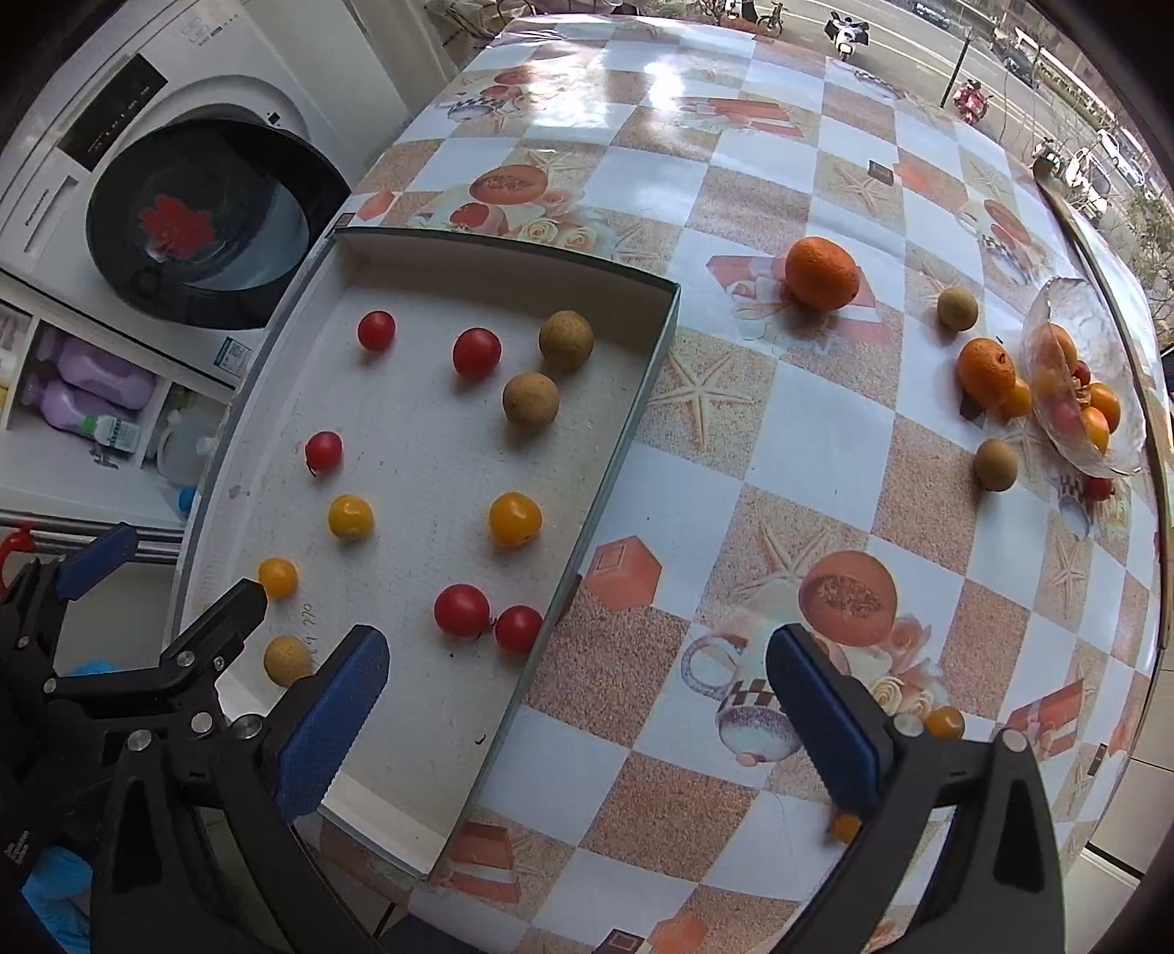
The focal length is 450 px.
After a top-bottom mirror of this image, would the small orange fruit at (821, 273) sit in the right or left half? Answer: right
If the gripper drifted off the small orange fruit at (821, 273) and ended up over the tan round fruit at (564, 336), which way did it drift, right or left? Answer: left
